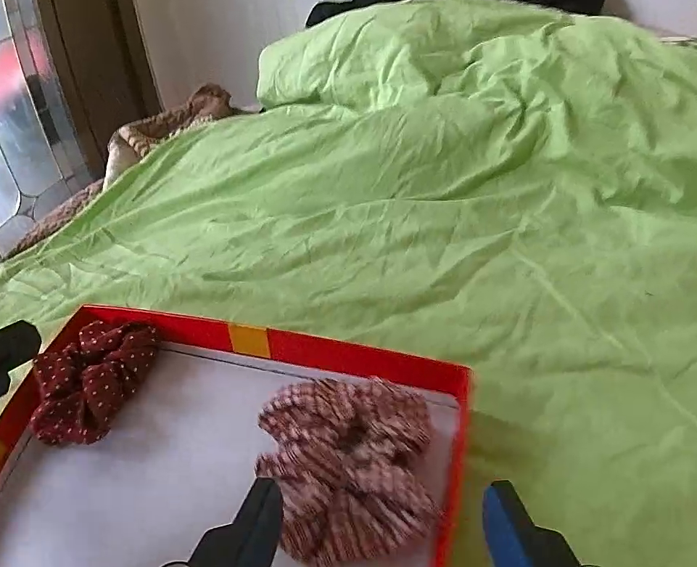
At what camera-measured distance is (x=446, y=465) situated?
19.0 cm

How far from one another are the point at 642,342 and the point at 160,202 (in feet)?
1.480

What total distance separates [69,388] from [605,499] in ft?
0.968

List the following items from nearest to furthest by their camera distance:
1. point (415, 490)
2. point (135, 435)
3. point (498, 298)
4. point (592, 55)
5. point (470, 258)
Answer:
point (415, 490) → point (135, 435) → point (498, 298) → point (470, 258) → point (592, 55)

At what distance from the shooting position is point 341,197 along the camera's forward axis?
39.6cm

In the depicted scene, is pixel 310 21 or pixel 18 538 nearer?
pixel 18 538

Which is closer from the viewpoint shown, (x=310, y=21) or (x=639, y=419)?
(x=639, y=419)

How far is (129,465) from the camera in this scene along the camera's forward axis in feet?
0.676

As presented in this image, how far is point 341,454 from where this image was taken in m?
0.172

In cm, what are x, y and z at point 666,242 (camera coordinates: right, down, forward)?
(25.8, -4.7, 30.0)

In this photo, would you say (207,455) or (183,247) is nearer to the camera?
(207,455)

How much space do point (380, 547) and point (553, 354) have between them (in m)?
0.155

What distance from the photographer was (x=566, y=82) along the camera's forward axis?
0.369m

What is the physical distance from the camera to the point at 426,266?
1.051 feet

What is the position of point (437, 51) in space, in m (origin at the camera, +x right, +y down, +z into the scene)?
(0.093, -0.267, 0.449)

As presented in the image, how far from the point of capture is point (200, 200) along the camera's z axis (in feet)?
1.416

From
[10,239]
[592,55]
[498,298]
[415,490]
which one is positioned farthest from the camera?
[10,239]

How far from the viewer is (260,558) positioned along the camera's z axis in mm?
86

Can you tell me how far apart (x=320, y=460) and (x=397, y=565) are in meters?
0.057

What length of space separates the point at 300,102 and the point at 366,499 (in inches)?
20.34

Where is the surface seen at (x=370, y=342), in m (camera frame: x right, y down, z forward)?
(0.013, 0.036, 0.269)

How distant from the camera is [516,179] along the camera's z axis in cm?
39.8

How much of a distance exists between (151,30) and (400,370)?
110.0cm
